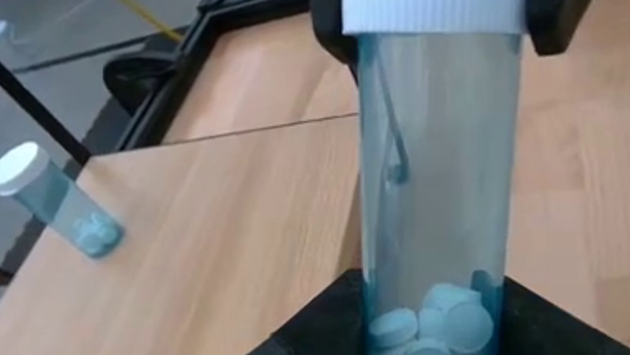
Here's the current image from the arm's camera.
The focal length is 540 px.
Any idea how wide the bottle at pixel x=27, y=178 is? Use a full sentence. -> The span of the bottle at pixel x=27, y=178 from edge to edge is 2.3 centimetres.
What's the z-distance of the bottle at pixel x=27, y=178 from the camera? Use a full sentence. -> The bottle at pixel x=27, y=178 appears at a camera distance of 23.6 centimetres.
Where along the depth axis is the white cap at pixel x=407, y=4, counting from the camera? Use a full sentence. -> From the viewpoint of this photo, the white cap at pixel x=407, y=4 is 6.6 centimetres away.
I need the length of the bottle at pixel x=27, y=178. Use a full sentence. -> Along its longest axis, the bottle at pixel x=27, y=178 measures 6.5 centimetres.
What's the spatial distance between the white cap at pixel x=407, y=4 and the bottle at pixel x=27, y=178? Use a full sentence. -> The actual distance between the white cap at pixel x=407, y=4 and the bottle at pixel x=27, y=178 is close to 23.2 centimetres.
